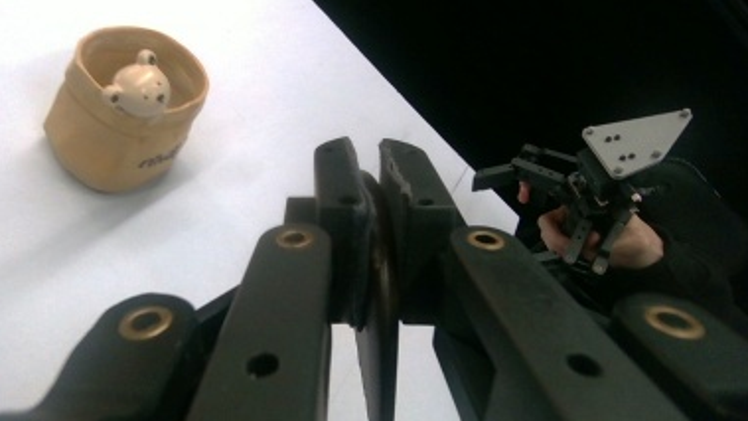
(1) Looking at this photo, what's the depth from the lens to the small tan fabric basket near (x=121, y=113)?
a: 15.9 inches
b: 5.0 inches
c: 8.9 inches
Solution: c: 8.9 inches
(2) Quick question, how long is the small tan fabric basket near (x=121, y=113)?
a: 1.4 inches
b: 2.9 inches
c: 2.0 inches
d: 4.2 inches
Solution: d: 4.2 inches
